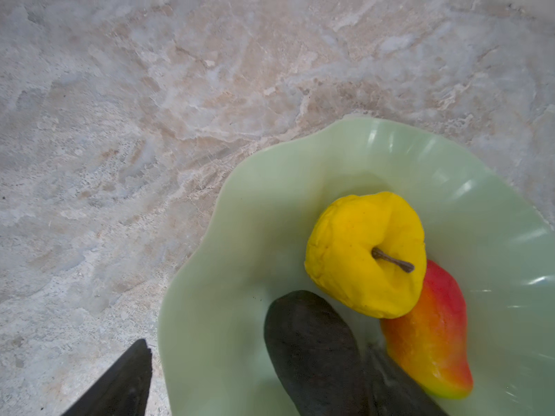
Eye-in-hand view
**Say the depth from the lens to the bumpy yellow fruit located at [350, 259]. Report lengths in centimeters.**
12.6 centimeters

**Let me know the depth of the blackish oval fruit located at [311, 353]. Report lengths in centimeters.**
11.5 centimeters

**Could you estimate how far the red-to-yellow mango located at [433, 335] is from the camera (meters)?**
0.139 meters

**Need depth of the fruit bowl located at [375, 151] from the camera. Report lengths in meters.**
0.146 meters

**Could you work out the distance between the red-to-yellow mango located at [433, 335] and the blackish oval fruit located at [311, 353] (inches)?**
3.1 inches

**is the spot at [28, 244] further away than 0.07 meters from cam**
yes

